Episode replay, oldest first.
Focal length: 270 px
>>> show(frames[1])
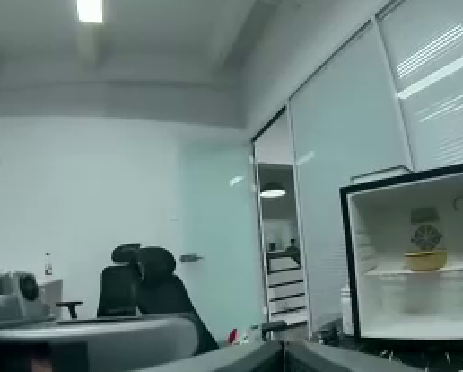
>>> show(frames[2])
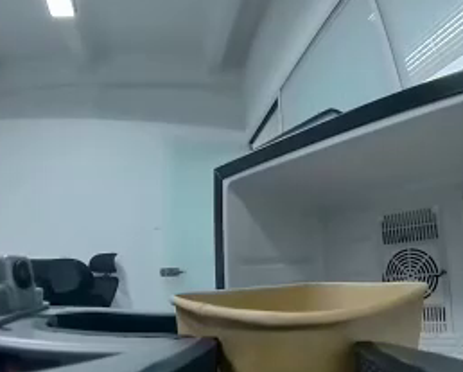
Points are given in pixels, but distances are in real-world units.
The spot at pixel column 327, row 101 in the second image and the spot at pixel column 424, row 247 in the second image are 1.20 m apart.
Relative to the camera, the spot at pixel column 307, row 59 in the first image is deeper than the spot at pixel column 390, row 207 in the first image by 1.24 m.
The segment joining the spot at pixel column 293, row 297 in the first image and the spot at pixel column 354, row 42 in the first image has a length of 2.57 m.
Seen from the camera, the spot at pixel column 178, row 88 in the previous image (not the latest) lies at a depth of 3.09 m.
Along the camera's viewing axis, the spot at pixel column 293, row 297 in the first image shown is 2.84 m out.
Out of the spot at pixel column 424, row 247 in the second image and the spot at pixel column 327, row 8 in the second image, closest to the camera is the spot at pixel column 424, row 247 in the second image.
